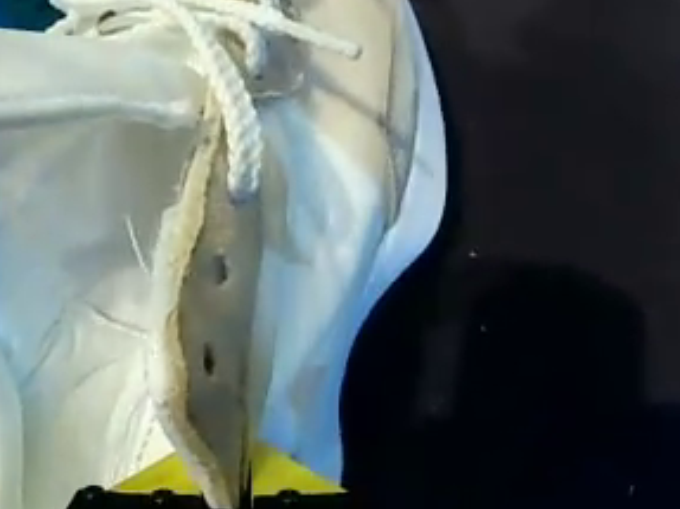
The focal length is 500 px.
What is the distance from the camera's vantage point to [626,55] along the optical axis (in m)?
0.179

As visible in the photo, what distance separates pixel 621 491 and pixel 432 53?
0.630 ft

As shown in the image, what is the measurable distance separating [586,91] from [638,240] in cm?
6.3

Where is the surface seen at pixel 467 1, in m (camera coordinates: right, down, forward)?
(0.063, -0.113, 0.202)

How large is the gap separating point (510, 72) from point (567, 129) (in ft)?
0.110

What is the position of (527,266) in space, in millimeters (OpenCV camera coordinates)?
(71, 4, 178)

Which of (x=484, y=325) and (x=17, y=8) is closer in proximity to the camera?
(x=484, y=325)

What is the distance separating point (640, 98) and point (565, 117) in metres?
0.039

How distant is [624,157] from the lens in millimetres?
174

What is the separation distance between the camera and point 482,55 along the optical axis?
7.74 inches

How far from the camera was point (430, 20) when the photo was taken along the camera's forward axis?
20.5 cm

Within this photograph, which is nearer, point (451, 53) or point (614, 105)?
point (614, 105)

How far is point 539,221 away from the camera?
180mm

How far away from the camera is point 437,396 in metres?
0.179

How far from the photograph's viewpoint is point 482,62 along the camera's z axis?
196 mm

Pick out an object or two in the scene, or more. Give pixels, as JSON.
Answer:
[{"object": "laces", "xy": [200, 8]}]

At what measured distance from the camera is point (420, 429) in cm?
17.8
